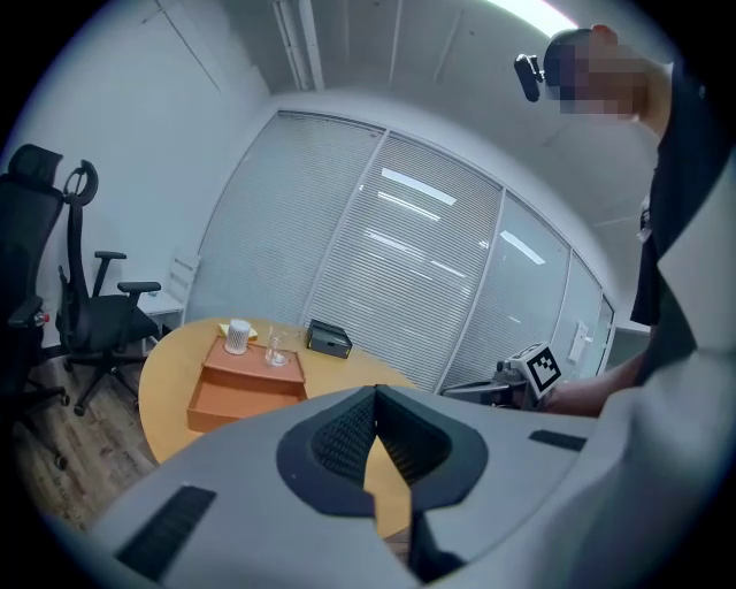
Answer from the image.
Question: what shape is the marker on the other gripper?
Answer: the marker is square.

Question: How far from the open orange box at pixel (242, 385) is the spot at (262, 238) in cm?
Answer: 111.6

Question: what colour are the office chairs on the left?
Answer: the office chairs are black.

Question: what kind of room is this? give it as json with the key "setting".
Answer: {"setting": "office"}

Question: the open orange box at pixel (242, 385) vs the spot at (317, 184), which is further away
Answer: spot at (317, 184)

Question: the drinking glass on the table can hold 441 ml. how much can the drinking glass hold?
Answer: the drinking glass can hold 441 ml.

